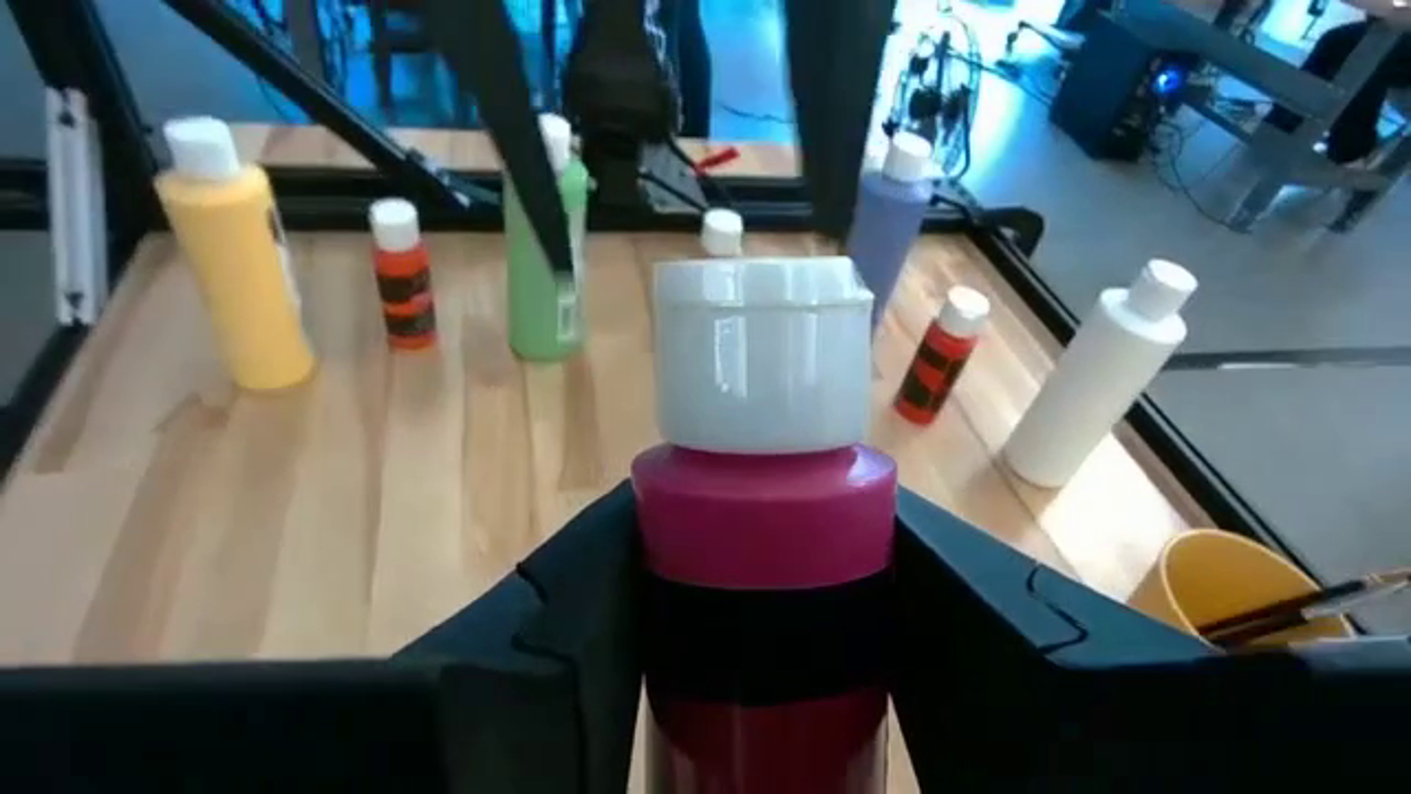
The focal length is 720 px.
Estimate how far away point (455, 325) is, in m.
0.519
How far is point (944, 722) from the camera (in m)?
0.076
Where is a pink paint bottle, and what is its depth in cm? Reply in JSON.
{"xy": [766, 492], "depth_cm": 7.9}
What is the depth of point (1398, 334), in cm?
238.7
